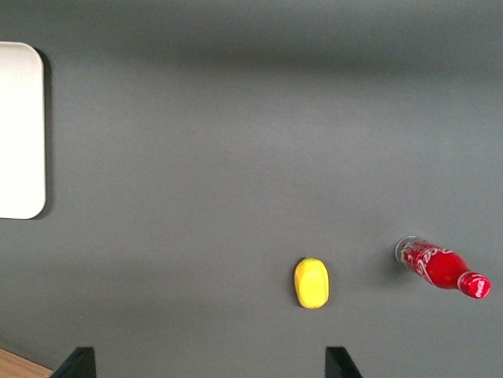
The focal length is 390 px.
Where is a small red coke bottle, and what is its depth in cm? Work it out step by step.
Position in the image: (440, 266)
Endpoints: (434, 285), (451, 251)
Apparent span = √((451 − 434)² + (285 − 251)²) = 38 px
True span ≈ 4.9 cm
Depth = focal length × true span ÷ apparent span = 390 × 4.9 ÷ 38 = 50.3 cm
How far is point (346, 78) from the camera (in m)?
0.584
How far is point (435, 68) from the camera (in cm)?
58.1
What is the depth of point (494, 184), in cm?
60.5
